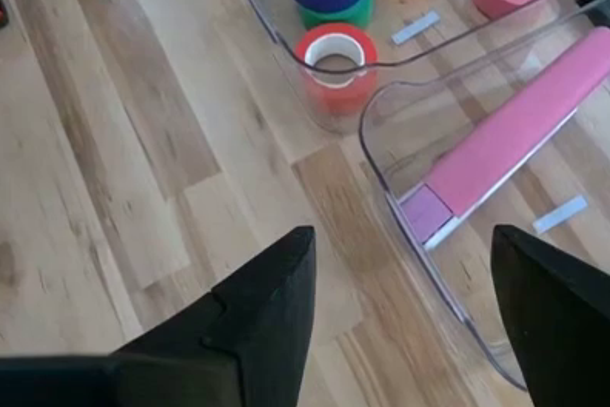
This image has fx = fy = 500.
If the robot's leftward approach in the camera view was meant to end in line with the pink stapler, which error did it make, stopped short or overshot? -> overshot
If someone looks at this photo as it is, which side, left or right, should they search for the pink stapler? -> right
